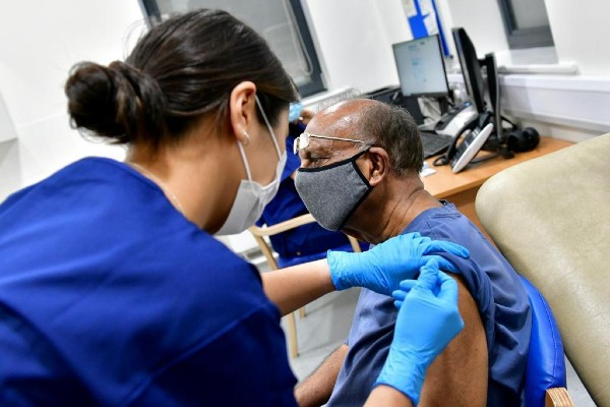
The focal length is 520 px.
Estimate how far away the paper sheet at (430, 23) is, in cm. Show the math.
Edge pixels: (428, 13), (433, 34)
Real size parallel to the image plane: about 13.2 cm
Apparent size = sqrt((433 - 428)^2 + (34 - 13)^2) = 22 px
Depth = focal length * real size / apparent size = 520 * 13.2 / 22 = 312.0 cm
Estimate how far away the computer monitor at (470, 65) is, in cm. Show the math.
Edge pixels: (460, 27), (481, 113)
Real size parallel to the image plane: about 41.4 cm
Apparent size = sqrt((481 - 460)^2 + (113 - 27)^2) = 89 px
Depth = focal length * real size / apparent size = 520 * 41.4 / 89 = 241.9 cm
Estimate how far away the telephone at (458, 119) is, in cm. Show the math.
Edge pixels: (438, 134), (471, 102)
Real size parallel to the image plane: about 24.3 cm
Apparent size = sqrt((471 - 438)^2 + (134 - 102)^2) = 46 px
Depth = focal length * real size / apparent size = 520 * 24.3 / 46 = 274.7 cm
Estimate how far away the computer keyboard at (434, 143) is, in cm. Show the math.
Edge pixels: (420, 138), (453, 138)
Real size parallel to the image plane: about 16.4 cm
Apparent size = 453 - 420 = 33 px
Depth = focal length * real size / apparent size = 520 * 16.4 / 33 = 258.4 cm
